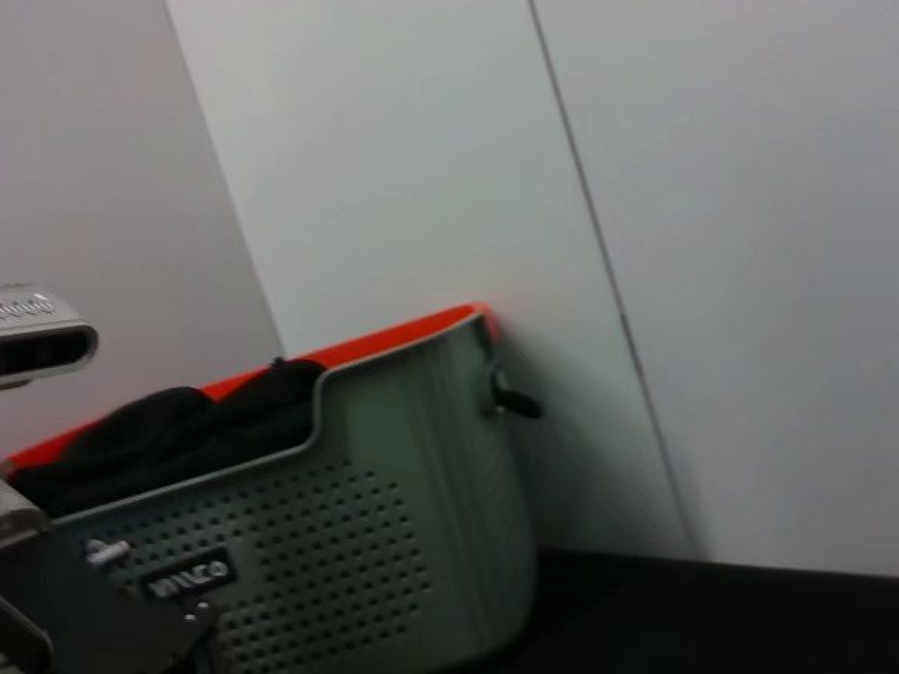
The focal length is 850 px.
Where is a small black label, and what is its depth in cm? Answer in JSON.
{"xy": [204, 572], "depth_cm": 48.1}
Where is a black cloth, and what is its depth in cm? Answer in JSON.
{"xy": [173, 435], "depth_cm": 49.6}
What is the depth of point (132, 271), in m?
0.79
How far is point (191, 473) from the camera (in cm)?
47.4
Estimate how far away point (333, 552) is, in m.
0.48
